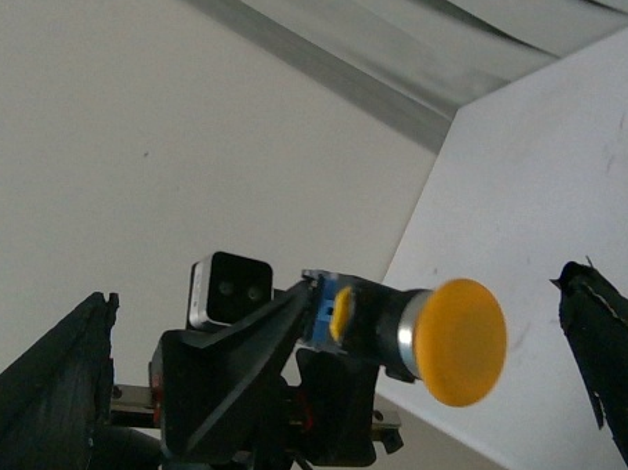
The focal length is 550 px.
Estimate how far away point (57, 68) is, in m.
0.81
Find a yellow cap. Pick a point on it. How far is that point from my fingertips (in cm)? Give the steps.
Where the fingertips would meet: at (312, 294), depth ≈ 10.0 cm
Yellow cap: at (459, 344), depth ≈ 15.1 cm
Ahead = object depth - fingertip depth = 15.1 - 10.0 = 5.1 cm
Right of the fingertips ≈ 4.5 cm
Down from the fingertips ≈ 2.5 cm
Straight-line distance = √(ahead² + right² + down²) = √(5.1² + 4.5² + 2.5²) = 7.2 cm
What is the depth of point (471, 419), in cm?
52.5
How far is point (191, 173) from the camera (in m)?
0.84
